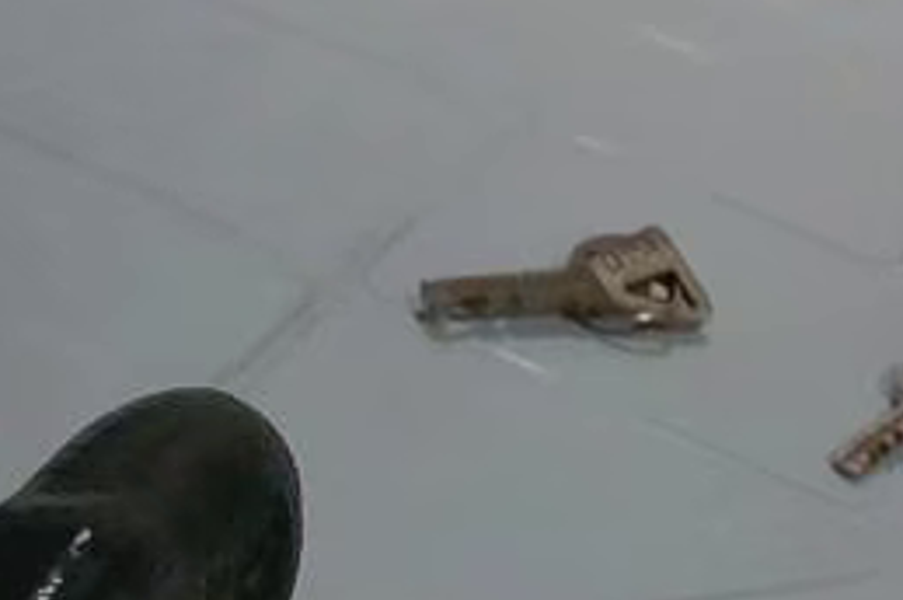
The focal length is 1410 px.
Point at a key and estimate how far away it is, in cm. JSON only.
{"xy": [629, 284], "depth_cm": 28.7}
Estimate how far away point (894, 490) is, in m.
0.254
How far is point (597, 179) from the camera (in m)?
0.347
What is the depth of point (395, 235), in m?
0.291
